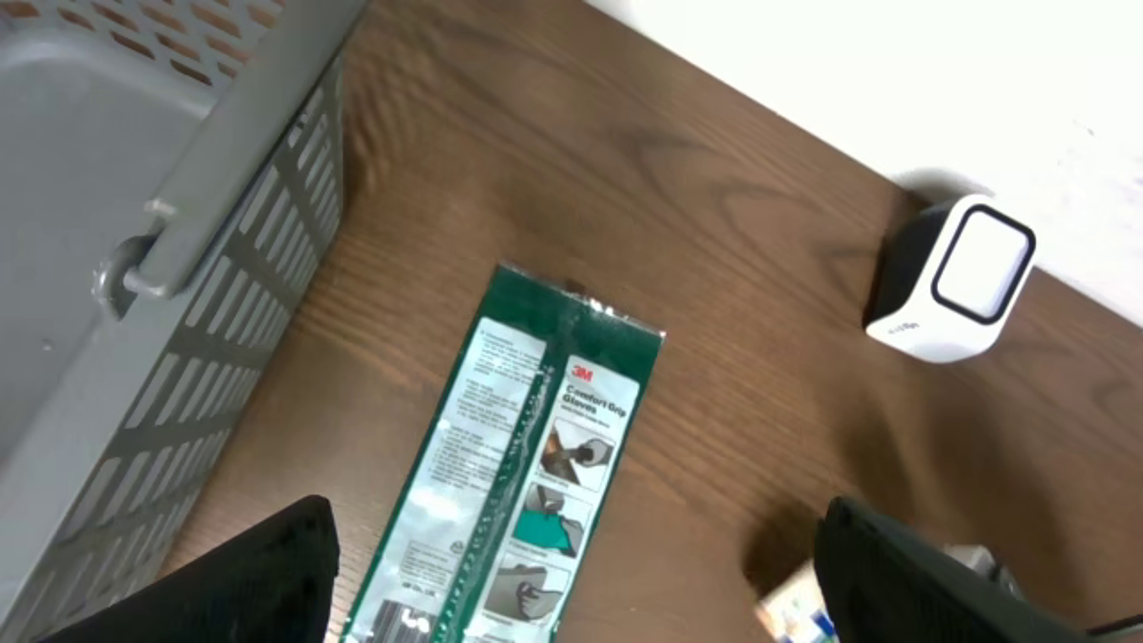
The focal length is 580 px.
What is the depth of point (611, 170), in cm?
47.5
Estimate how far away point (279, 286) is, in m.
0.291
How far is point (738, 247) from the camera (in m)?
0.493
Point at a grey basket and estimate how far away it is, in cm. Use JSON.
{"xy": [172, 95], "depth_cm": 37.3}
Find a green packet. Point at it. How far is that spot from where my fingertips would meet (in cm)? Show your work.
Where the fingertips would meet: pixel (569, 528), depth ≈ 9.5 cm
Green packet: pixel (493, 520), depth ≈ 39.5 cm
Forward = object depth - fingertip depth = 39.5 - 9.5 = 30.0 cm
Right of the fingertips ≈ -5.5 cm
Down from the fingertips ≈ 10.1 cm
Total distance = sqrt(forward^2 + right^2 + down^2) = sqrt(30.0^2 + (-5.5)^2 + 10.1^2) = 32.1 cm
